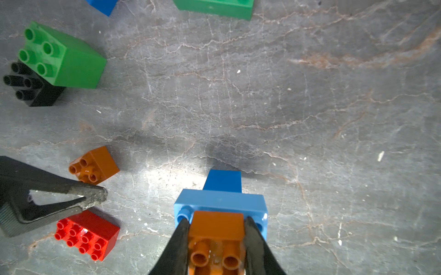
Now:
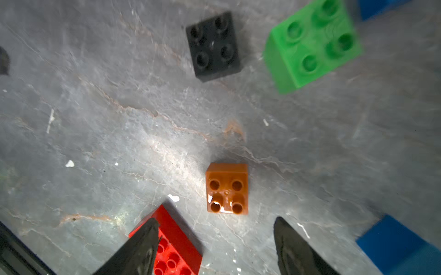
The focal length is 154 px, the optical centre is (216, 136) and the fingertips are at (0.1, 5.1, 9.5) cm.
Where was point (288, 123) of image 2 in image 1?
[110, 104]
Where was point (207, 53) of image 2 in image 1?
[22, 89]
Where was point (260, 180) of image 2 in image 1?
[119, 152]
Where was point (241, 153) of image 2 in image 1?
[98, 140]
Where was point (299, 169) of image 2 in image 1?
[135, 131]
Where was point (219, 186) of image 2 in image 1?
[76, 169]
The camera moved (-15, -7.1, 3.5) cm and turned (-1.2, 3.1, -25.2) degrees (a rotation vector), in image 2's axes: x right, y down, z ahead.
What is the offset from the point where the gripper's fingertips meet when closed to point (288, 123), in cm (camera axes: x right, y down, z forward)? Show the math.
Same point in image 1: (110, 104)
Lens distortion: small
With the camera's turn undone = (110, 104) rotated by (1.2, -3.1, 25.2) degrees = (123, 54)
Disparity in x = 123 - 288 = -165 px
Pixels from centre = 123 - 216 = -93 px
Depth = (focal length × move right - pixels from centre × move ahead) / disparity = (154 × (-15) - (-93) × 3.5) / (-165) = (-2310 - (-325.5)) / (-165) = -1984.5 / (-165) = 12.0 cm
Right of the camera = (x - centre x) × depth / focal length = (288 - 216) × 12.0 / 154 = 5.6 cm
Down from the camera = (y - centre y) × depth / focal length = (123 - 136) × 12.0 / 154 = -1.0 cm
Offset = (right, down, depth) - fingertips = (5.6, -1.0, 12.0) - (0.1, 5.1, 9.5) = (5.5, -6.1, 2.5) cm
Is that point where the fingertips would close? no
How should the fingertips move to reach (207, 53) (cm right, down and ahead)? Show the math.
Same point in image 1: (22, 89)
Lens distortion: small
With the camera's turn undone = (22, 89) rotated by (1.2, -3.1, 25.2) degrees = (40, -5)
Disparity in x = 40 - 207 = -167 px
Pixels from centre = 40 - 216 = -176 px
Depth = (focal length × move right - pixels from centre × move ahead) / disparity = (154 × (-15) - (-176) × 3.5) / (-167) = (-2310 - (-616)) / (-167) = -1694 / (-167) = 10.1 cm
Right of the camera ≈ -0.6 cm
Down from the camera ≈ -5.1 cm
Offset = (right, down, depth) - fingertips = (-0.6, -5.1, 10.1) - (0.1, 5.1, 9.5) = (-0.7, -10.2, 0.6) cm
Is that point where the fingertips would close? no
